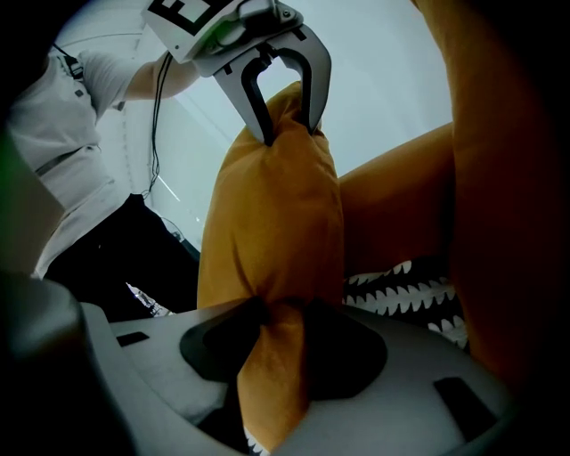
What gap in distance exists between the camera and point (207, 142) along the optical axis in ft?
3.67

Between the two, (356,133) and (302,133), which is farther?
(356,133)

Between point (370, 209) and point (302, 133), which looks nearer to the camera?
point (302, 133)

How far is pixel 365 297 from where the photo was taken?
180 millimetres

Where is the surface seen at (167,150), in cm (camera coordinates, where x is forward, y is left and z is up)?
(141.8, 168.6, 112.9)

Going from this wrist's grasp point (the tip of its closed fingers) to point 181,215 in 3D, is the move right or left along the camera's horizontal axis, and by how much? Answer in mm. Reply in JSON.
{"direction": "left", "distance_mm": 2112}

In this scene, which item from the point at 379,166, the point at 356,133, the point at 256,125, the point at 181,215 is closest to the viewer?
the point at 256,125

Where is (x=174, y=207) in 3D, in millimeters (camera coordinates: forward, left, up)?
(2335, 2303, 438)

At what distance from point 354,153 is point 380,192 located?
700mm

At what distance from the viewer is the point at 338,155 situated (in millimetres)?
700

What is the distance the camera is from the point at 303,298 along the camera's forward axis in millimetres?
94

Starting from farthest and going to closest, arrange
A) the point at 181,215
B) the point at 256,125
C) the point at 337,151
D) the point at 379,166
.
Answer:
1. the point at 181,215
2. the point at 337,151
3. the point at 379,166
4. the point at 256,125

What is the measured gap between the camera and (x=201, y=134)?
107.8 cm

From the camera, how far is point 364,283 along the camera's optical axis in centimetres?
20.1

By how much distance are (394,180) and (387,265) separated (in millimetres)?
142

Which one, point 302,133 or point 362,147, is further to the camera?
point 362,147

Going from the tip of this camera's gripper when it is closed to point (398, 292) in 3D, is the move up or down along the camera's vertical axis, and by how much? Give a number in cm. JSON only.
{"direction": "down", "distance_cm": 3.9}

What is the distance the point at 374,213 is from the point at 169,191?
302.7 centimetres

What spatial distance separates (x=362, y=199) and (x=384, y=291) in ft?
0.47

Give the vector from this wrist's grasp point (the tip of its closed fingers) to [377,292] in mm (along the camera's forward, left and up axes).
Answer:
(66, -150, -45)

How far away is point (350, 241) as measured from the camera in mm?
193

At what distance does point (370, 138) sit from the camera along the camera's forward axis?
0.57 m

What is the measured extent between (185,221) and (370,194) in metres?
3.13

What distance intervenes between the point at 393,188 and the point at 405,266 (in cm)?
13.1

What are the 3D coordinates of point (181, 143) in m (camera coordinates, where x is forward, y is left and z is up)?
(1.250, 1.269, 1.048)

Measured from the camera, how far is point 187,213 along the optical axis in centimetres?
220.4

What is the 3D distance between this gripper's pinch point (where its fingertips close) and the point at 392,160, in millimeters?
196
